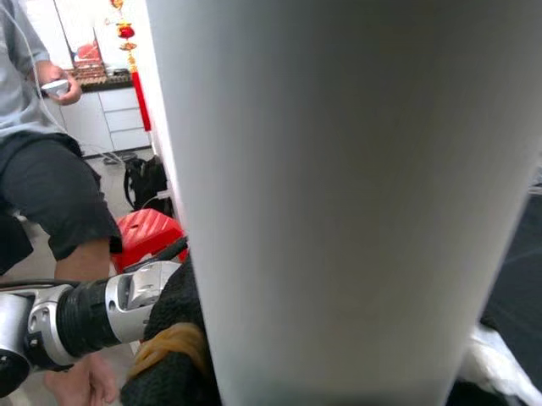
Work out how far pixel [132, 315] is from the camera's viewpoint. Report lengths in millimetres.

Maybe 263 millimeters.

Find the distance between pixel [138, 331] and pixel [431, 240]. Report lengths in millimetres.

Roughly 265 millimeters.

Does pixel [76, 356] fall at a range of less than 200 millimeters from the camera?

No.

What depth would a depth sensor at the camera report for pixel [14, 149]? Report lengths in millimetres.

Maybe 870 millimeters.

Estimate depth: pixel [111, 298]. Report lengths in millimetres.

Somewhere near 265 millimeters.

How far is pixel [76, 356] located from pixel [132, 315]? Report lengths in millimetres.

I'd say 51 millimeters.

